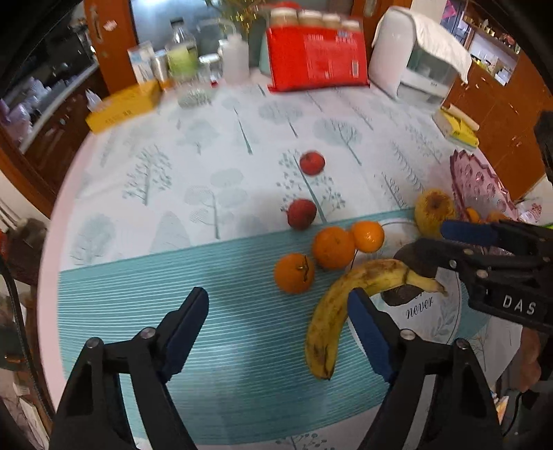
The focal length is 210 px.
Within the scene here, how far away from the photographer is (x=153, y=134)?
1.044 feet

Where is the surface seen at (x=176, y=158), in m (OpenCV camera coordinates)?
(-0.152, -0.118, 0.289)

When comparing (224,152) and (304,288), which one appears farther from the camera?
(224,152)

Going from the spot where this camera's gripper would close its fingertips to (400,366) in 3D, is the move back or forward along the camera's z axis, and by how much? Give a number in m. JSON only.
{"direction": "back", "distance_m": 0.074}

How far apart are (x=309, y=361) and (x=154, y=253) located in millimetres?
204

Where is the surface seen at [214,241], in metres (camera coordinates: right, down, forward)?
(-0.068, 0.007, 0.234)

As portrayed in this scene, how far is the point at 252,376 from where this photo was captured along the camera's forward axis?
174 mm

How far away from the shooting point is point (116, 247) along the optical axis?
0.221m

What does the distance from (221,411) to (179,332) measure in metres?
0.158

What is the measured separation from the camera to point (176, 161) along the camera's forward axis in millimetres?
286

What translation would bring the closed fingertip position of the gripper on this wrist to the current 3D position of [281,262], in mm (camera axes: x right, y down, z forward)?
(6, -8, 67)

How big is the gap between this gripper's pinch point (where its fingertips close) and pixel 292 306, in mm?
88

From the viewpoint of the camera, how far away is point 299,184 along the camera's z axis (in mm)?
276

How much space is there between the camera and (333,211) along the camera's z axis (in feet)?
0.855

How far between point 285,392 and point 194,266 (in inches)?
6.48

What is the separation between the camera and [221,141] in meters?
0.308

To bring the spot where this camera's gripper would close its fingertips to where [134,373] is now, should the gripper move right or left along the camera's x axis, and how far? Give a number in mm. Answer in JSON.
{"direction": "left", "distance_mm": 47}

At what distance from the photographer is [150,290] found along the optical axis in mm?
203

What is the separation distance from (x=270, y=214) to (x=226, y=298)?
0.360 feet

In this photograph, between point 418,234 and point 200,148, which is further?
point 200,148

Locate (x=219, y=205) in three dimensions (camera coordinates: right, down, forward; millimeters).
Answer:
(-69, -36, 255)

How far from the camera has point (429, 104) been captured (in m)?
0.444

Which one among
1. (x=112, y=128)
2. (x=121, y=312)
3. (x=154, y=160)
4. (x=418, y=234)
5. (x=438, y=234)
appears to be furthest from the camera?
(x=112, y=128)

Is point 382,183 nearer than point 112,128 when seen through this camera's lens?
Yes

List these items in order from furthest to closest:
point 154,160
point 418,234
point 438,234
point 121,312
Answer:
point 154,160 > point 418,234 > point 438,234 > point 121,312

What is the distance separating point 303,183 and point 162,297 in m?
0.224

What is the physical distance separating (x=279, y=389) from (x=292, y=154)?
0.302 m
